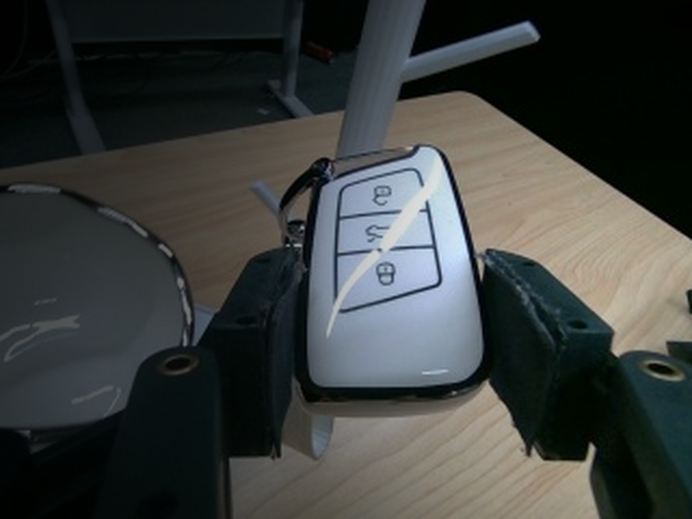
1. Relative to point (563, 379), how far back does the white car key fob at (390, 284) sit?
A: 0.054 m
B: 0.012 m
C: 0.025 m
C: 0.025 m
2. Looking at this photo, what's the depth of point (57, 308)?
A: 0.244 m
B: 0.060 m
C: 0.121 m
A: 0.244 m
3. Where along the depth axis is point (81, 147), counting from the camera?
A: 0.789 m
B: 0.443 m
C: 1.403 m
C: 1.403 m
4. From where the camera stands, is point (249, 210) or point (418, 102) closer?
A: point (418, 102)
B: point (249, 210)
B: point (249, 210)
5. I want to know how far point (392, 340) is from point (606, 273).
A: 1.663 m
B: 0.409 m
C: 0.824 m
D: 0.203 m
B: 0.409 m
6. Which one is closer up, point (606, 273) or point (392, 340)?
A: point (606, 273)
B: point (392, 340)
B: point (392, 340)
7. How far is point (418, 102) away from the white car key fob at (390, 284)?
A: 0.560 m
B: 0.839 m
A: 0.560 m
